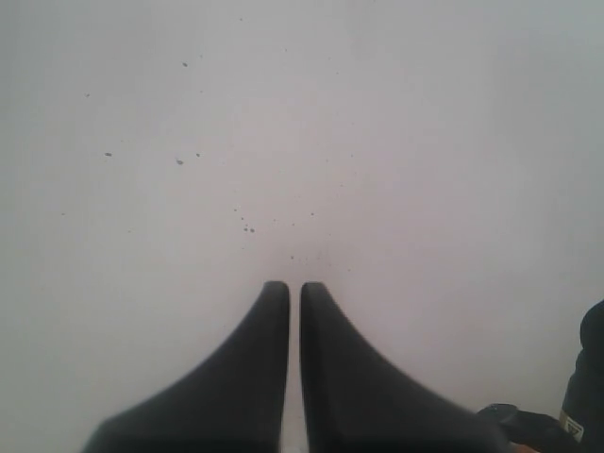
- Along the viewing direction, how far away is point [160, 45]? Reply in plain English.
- That's 22.9 inches.
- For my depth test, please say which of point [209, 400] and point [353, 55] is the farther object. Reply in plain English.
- My answer is point [353, 55].
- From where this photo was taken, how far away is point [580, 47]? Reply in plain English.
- 25.2 inches or so.
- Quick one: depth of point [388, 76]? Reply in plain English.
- Roughly 24.5 inches from the viewpoint.
